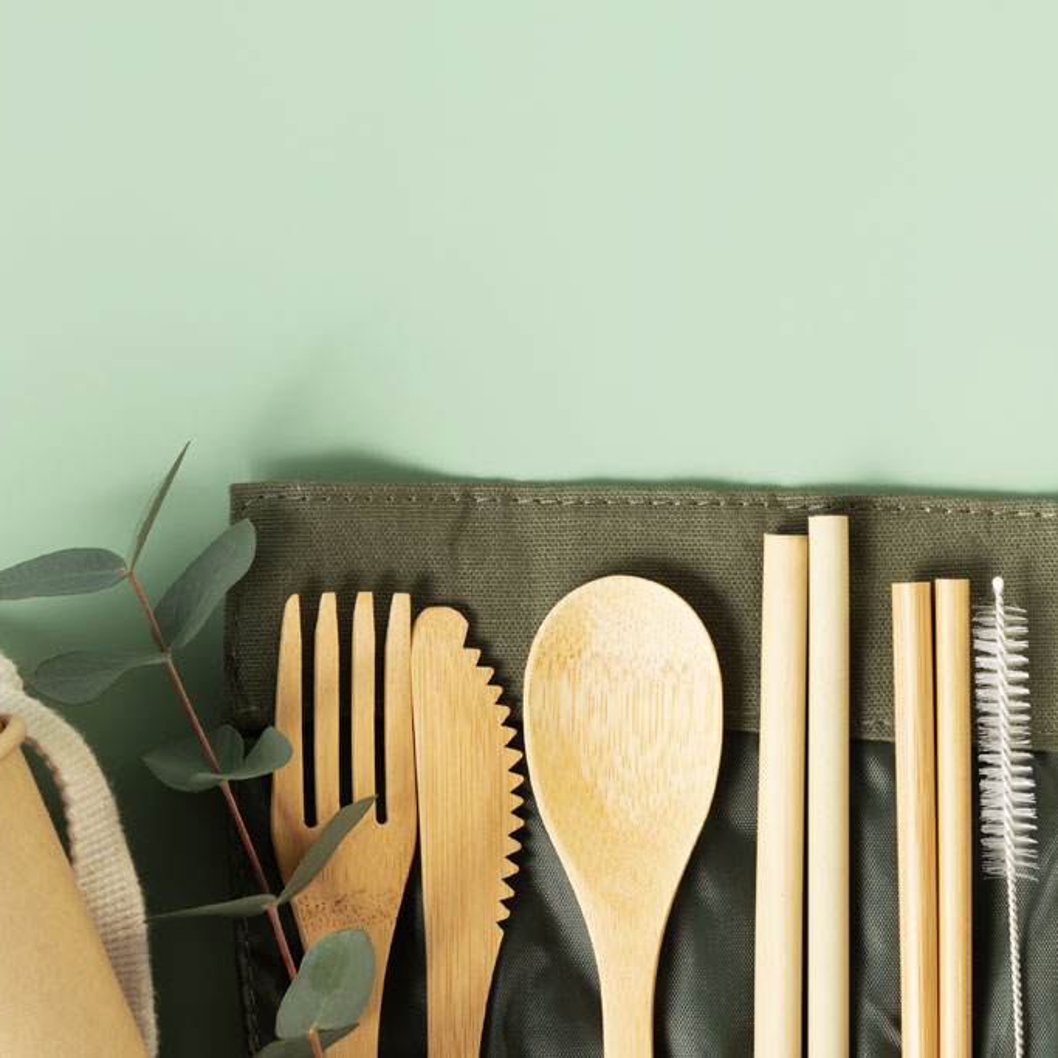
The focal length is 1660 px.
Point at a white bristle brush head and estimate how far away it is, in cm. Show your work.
Position in the image: (1001, 738)
Edges: (995, 580), (1015, 879)
Size in the image = sqrt((1015 - 995)**2 + (879 - 580)**2) = 300 px
Real size ~ 6.7 cm
Depth = focal length * real size / size in the image = 1660 * 6.7 / 300 = 37.1 cm
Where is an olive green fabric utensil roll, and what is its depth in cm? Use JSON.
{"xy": [719, 580], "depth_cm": 37.6}
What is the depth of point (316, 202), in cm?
37.3
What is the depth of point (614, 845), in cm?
37.3
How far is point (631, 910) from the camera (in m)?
0.373
